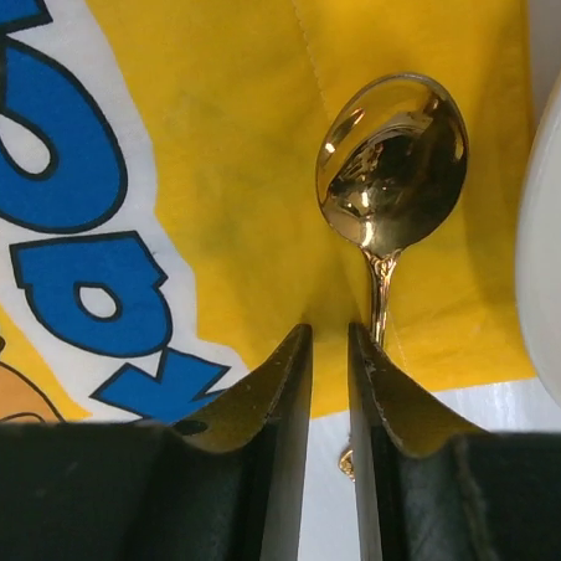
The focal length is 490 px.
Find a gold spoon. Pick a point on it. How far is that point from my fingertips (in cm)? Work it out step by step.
Where the fingertips would meet: at (328, 333), depth ≈ 14.9 cm
Gold spoon: at (392, 160), depth ≈ 10.6 cm
Ahead = object depth - fingertip depth = 10.6 - 14.9 = -4.3 cm
Right of the fingertips ≈ 1.5 cm
Down from the fingertips ≈ -4.3 cm
Straight-line distance = √(ahead² + right² + down²) = √((-4.3)² + 1.5² + (-4.3)²) = 6.3 cm
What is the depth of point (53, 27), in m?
0.10
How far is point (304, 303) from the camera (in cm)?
14.1
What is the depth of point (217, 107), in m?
0.11
